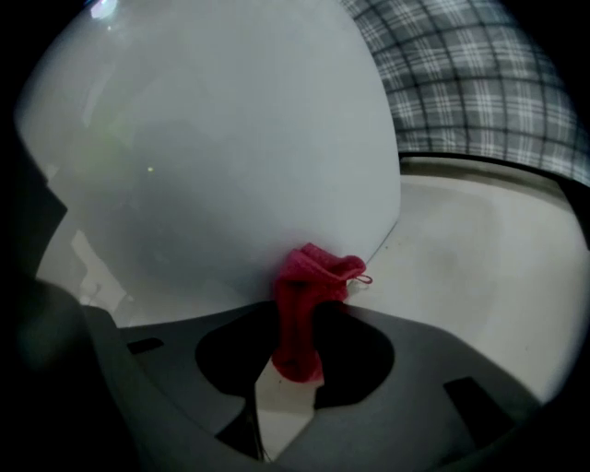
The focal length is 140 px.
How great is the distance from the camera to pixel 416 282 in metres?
0.144

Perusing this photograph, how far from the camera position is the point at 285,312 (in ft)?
0.301

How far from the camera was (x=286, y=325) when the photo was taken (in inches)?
3.56
